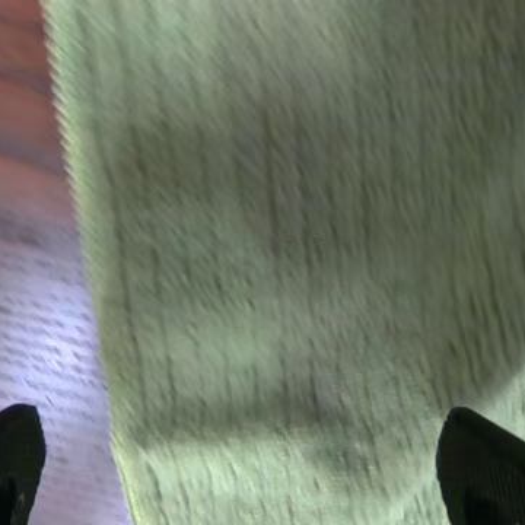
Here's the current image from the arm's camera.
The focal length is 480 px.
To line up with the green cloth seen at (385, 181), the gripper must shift right.
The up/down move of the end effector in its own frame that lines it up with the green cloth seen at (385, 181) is 0.04 m up.
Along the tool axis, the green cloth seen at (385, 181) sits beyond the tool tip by 0.04 m.
